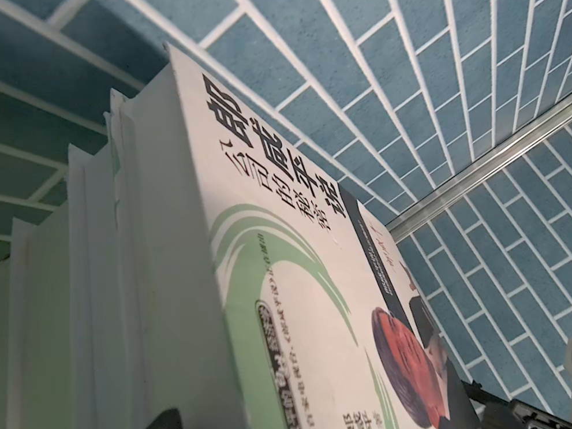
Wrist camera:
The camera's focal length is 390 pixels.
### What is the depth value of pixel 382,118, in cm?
42.0

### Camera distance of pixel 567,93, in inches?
24.4

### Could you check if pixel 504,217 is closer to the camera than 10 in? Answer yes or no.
No

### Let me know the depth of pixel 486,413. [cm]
8.5

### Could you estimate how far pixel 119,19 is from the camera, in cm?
21.9

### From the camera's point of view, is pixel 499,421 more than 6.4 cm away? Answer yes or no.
Yes

